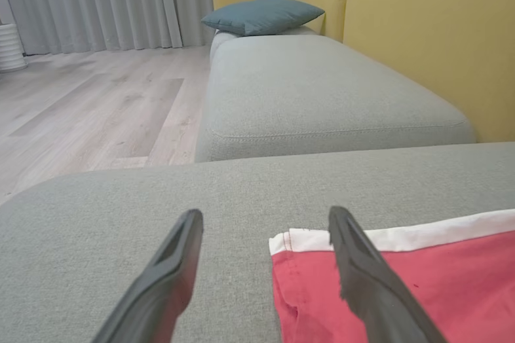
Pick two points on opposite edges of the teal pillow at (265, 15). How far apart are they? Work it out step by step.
Real size ≈ 63.6 cm
Opposite edges: (202, 19), (321, 13)
Size in pixels = √((321 − 202)² + (19 − 13)²) = 119 px
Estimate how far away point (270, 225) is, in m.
0.296
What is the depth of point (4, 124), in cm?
162.8
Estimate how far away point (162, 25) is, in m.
3.335
